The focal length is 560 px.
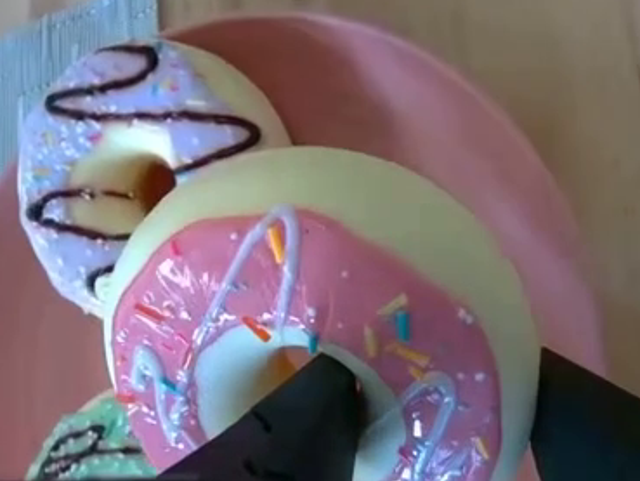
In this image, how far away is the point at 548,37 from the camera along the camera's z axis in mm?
161

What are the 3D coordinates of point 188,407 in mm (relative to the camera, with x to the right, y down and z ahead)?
(-22, 28, 97)

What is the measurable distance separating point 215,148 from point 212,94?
1.4cm

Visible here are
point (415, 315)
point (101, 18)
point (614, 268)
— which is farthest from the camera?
point (101, 18)

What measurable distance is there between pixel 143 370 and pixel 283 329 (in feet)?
0.094

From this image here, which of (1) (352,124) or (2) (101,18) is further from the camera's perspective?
(2) (101,18)

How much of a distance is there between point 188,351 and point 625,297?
11.2 cm

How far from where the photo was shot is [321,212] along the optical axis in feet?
0.267

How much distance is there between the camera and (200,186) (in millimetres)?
91

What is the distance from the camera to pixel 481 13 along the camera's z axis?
0.172 meters

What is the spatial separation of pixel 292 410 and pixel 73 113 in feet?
0.391

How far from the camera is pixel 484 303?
3.17 inches

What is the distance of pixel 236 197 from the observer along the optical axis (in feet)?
0.283

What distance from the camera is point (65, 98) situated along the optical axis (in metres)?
0.162

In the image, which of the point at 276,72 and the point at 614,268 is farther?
the point at 276,72

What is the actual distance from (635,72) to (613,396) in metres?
0.111

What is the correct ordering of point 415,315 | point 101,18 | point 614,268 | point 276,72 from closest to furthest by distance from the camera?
point 415,315 < point 614,268 < point 276,72 < point 101,18

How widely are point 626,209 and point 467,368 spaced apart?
0.303ft

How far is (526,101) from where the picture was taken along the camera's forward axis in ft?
0.526

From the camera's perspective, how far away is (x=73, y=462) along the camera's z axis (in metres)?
0.156

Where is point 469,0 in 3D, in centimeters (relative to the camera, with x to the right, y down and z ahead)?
(4.7, -7.5, 17.4)

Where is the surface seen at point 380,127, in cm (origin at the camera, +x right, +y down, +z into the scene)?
(1.8, -3.3, 16.8)
